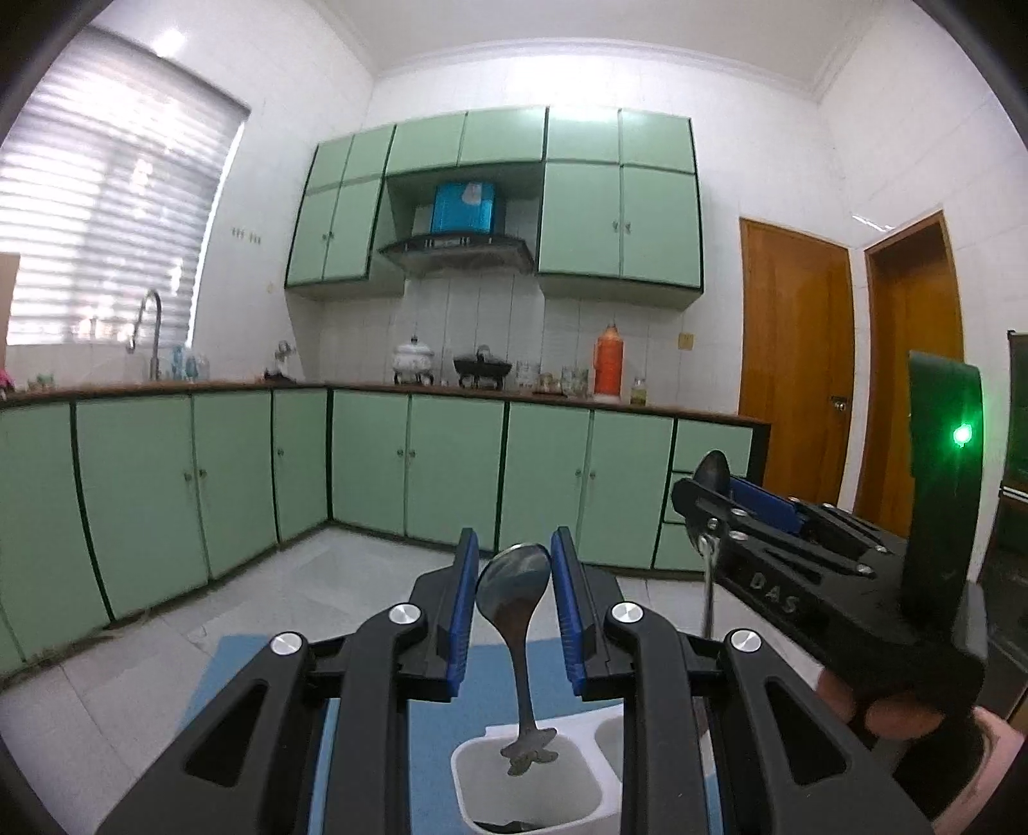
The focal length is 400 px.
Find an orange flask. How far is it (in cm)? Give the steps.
Location: (609, 360)
Endpoints: (605, 402), (610, 325)
Span in pixels = sqrt((610 - 605)**2 + (402 - 325)**2) = 77 px
True span ~ 34.1 cm
Depth = focal length * true span / span in pixels = 400 * 34.1 / 77 = 177.1 cm
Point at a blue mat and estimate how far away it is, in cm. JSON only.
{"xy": [227, 658], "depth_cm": 30.1}
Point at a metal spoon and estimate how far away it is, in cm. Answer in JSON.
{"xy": [518, 585], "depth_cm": 11.1}
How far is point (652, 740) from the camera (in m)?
0.042
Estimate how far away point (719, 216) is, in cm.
187.5
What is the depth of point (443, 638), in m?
0.070
